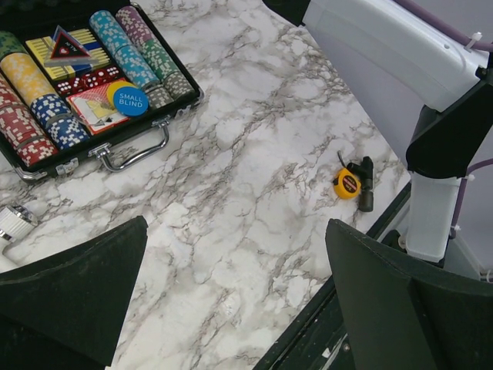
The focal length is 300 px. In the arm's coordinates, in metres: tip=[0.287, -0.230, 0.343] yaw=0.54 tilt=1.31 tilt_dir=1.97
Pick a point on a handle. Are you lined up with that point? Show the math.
Handle: pixel (102, 152)
Spot straight below the gripper: (142, 284)
Error right in the image ≈ -0.081 m
Error up in the image ≈ 0.170 m
Image right, in the arm's axes = (cos(yaw), sin(yaw)) = (cos(0.54), sin(0.54)) = (0.858, 0.514)
Image up, in the arm's axes = (-sin(yaw), cos(yaw)) = (-0.514, 0.858)
Move = error right × image right + error up × image up = -0.081 × (0.858, 0.514) + 0.170 × (-0.514, 0.858) = (-0.157, 0.104) m
New position = tip + move = (0.287, -0.230) + (-0.157, 0.104) = (0.130, -0.126) m
Distance to move = √((-0.157)² + 0.104²) = 0.188 m
Lined up (within 0.02 m)? 0.188 ≥ 0.02, so no
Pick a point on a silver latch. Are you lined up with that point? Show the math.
Silver latch: pixel (65, 169)
Spot straight below the gripper: (142, 284)
Error right in the image ≈ -0.120 m
Error up in the image ≈ 0.137 m
Image right, in the arm's axes = (cos(yaw), sin(yaw)) = (cos(0.54), sin(0.54)) = (0.858, 0.514)
Image up, in the arm's axes = (-sin(yaw), cos(yaw)) = (-0.514, 0.858)
Move = error right × image right + error up × image up = -0.120 × (0.858, 0.514) + 0.137 × (-0.514, 0.858) = (-0.173, 0.056) m
New position = tip + move = (0.287, -0.230) + (-0.173, 0.056) = (0.114, -0.174) m
Distance to move = √((-0.173)² + 0.056²) = 0.182 m
Lined up (within 0.02 m)? 0.182 ≥ 0.02, so no
